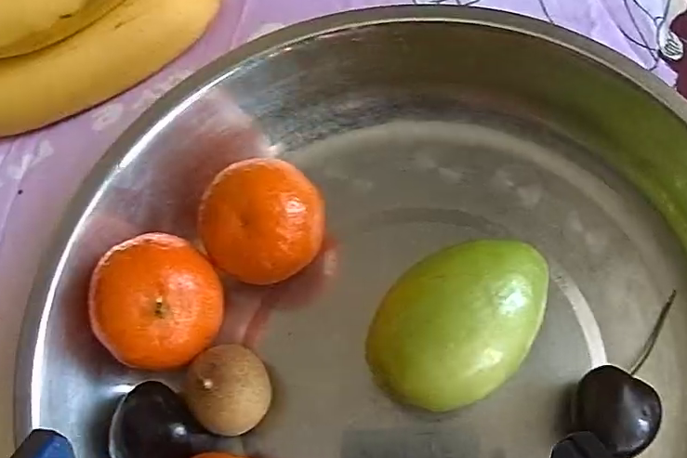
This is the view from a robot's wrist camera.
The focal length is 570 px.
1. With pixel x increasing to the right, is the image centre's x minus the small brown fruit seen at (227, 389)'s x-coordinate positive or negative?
positive
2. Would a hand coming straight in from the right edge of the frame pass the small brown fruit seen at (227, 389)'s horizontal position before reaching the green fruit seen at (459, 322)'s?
no
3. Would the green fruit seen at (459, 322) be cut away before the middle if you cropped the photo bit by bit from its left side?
no
